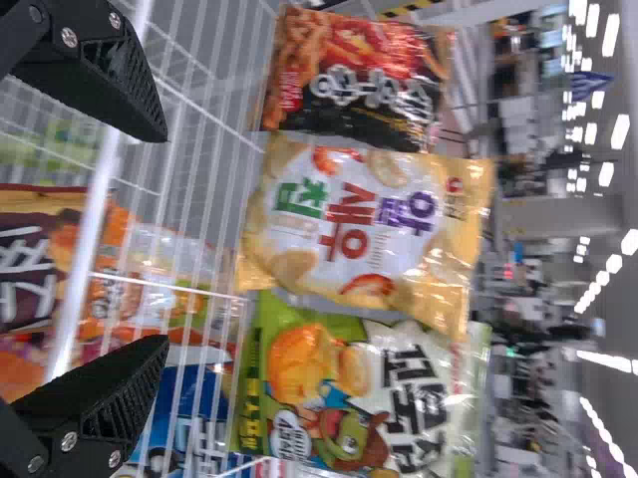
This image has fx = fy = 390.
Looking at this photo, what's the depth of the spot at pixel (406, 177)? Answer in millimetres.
383 millimetres
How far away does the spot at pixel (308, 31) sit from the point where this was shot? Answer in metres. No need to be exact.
0.43 metres
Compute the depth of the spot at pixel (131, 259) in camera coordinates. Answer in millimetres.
460 millimetres
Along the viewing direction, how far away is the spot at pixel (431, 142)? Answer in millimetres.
419 millimetres
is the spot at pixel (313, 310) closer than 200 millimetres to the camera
no
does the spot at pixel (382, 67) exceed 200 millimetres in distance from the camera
yes
